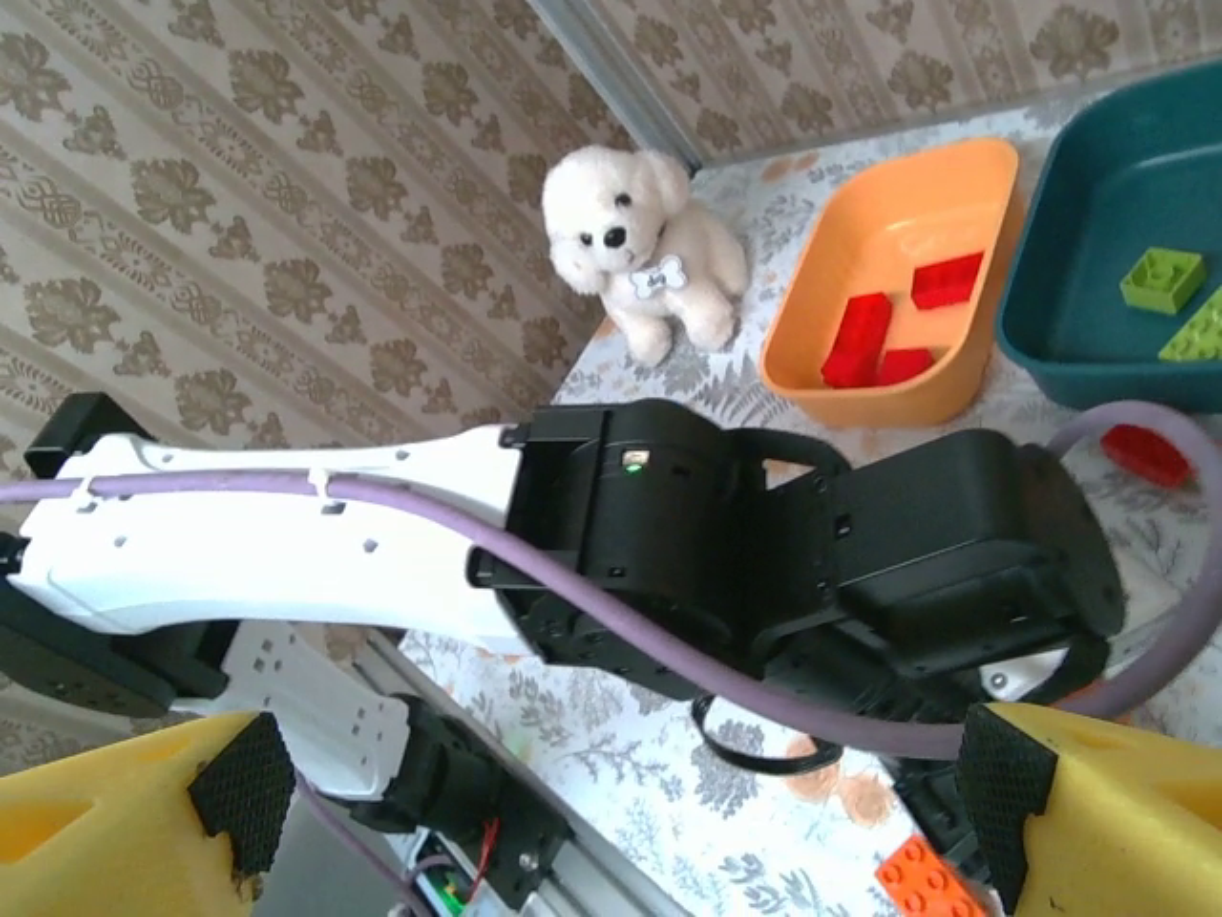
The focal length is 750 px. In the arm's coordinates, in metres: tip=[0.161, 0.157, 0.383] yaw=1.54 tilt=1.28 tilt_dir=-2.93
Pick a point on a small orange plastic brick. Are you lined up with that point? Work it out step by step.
Small orange plastic brick: at (923, 887)
Going straight down, the gripper lands: below the image
Error right in the image ≈ -0.082 m
Error up in the image ≈ 0.060 m
Image right, in the arm's axes = (cos(yaw), sin(yaw)) = (cos(1.54), sin(1.54)) = (0.031, 1.000)
Image up, in the arm's axes = (-sin(yaw), cos(yaw)) = (-1.000, 0.031)
Move = error right × image right + error up × image up = -0.082 × (0.031, 1.000) + 0.060 × (-1.000, 0.031) = (-0.063, -0.080) m
Goal = tip + move = (0.161, 0.157) + (-0.063, -0.080) = (0.098, 0.077) m
Length of the move = √((-0.063)² + (-0.080)²) = 0.102 m
Lined up (within 0.02 m)? 0.102 ≥ 0.02, so no
